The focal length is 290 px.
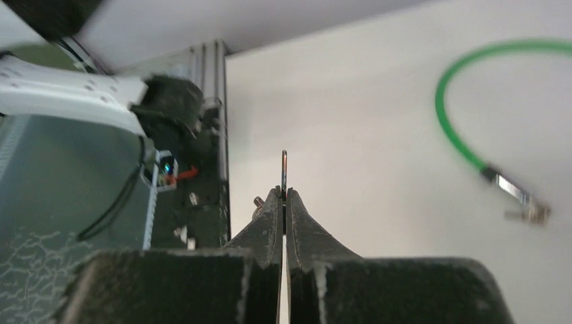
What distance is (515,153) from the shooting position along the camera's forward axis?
1.254ft

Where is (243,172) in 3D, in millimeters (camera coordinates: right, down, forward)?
(-71, 16, 457)

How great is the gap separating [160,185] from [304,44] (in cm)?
38.8

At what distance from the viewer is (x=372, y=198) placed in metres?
0.39

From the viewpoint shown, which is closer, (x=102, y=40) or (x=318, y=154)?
(x=318, y=154)

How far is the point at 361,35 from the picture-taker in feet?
1.88

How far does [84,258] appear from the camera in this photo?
0.43 metres

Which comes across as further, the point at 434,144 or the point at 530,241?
the point at 434,144

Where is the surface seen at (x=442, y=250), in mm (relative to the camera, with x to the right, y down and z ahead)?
(181, 103, 340)

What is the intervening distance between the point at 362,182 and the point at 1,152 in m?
0.74

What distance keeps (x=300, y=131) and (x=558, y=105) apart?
1.209 feet

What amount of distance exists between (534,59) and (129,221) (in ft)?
2.25

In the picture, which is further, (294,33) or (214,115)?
(294,33)

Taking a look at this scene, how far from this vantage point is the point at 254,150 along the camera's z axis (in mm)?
475

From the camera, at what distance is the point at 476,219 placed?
0.35 metres

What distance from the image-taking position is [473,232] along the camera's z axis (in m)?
0.34

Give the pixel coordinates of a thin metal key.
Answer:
[283,169]

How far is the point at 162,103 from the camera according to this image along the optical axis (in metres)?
0.36
